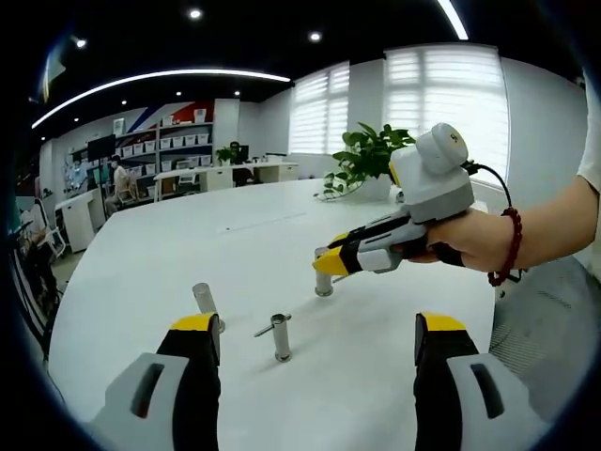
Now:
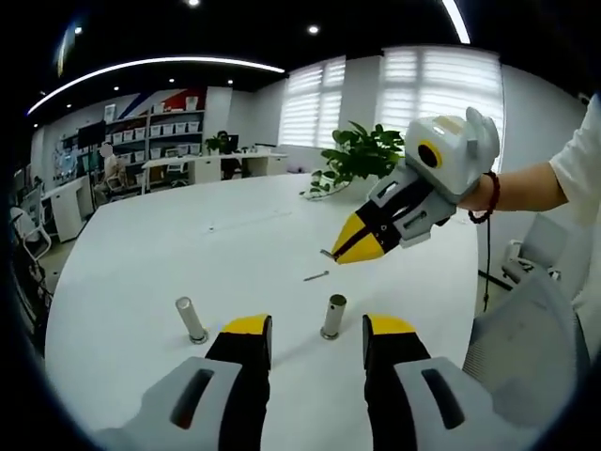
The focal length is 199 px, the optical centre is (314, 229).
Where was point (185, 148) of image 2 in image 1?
[196, 160]
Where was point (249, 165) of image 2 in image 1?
[260, 175]
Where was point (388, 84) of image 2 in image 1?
[392, 86]
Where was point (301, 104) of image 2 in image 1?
[309, 112]
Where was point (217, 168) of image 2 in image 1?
[229, 178]
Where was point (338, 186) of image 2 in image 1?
[351, 187]
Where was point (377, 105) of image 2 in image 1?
[384, 108]
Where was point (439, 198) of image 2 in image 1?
moved
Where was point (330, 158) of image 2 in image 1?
[341, 159]
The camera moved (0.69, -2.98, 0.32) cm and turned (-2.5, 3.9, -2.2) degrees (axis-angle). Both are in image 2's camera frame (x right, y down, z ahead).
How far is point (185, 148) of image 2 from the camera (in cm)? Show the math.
In image 1: (196, 160)
Lens distortion: too large to triangulate
Depth by eye ≈ 388.6 cm
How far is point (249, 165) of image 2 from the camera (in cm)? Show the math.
In image 1: (260, 175)
Lens distortion: small
Corrected for the turn = (260, 175) rotated by (2.5, -3.9, 2.2) degrees = (247, 162)
Parallax in y = 162 − 165 = -3 px, too small to triangulate
Depth by eye ≈ 360.9 cm
